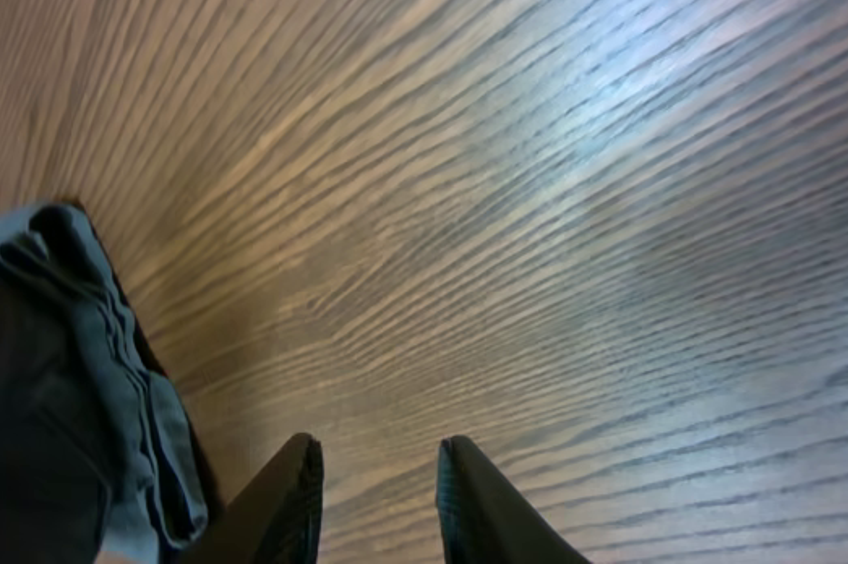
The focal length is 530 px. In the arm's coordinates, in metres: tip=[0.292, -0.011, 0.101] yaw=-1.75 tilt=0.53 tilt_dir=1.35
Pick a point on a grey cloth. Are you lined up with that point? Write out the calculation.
Grey cloth: at (34, 247)
Going straight down, the gripper lands at: (542, 261)
Gap right in the image ≈ -0.312 m
Gap up in the image ≈ -0.049 m (measured in the arm's xy plane; from this camera angle, the point appears above the landing spot)
Image right, in the arm's axes = (cos(yaw), sin(yaw)) = (cos(-1.75), sin(-1.75)) = (-0.178, -0.984)
Image up, in the arm's axes = (-sin(yaw), cos(yaw)) = (0.984, -0.178)
Move = gap right · image right + gap up · image up = -0.312 · (-0.178, -0.984) + (-0.049) · (0.984, -0.178) = (0.007, 0.316) m
Target = tip + move = (0.292, -0.011) + (0.007, 0.316) = (0.299, 0.305) m
Length of the move = √(0.007² + 0.316²) = 0.316 m
Lined up (within 0.02 m)? 0.316 ≥ 0.02, so no
